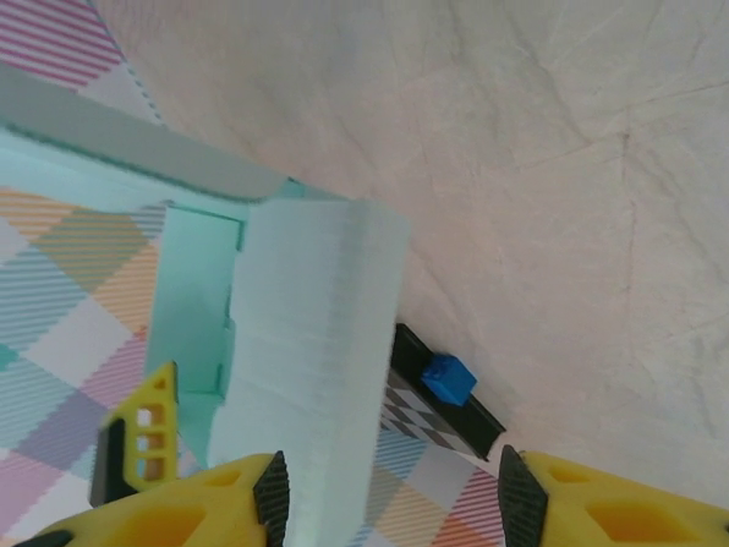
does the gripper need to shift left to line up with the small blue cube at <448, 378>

no

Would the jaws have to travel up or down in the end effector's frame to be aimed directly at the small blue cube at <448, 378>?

down

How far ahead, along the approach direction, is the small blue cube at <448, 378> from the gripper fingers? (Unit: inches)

12.5 in

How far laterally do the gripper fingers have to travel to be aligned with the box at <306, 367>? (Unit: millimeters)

left: 25 mm

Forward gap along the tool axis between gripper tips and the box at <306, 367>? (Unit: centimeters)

5.1 cm

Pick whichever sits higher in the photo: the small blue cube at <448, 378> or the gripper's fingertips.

the small blue cube at <448, 378>

